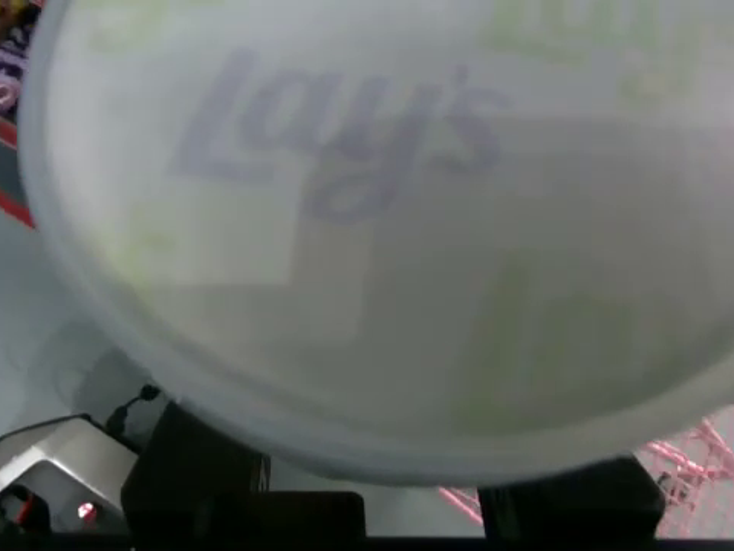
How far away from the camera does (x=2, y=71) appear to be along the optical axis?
0.758 m

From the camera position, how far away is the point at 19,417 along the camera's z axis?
1.046 m

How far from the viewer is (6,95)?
747mm

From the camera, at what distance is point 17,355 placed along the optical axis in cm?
108.1

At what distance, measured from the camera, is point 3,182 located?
111.5 cm

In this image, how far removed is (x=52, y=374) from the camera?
1081 millimetres

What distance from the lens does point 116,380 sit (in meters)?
1.093

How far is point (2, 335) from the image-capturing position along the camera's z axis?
108.7 centimetres
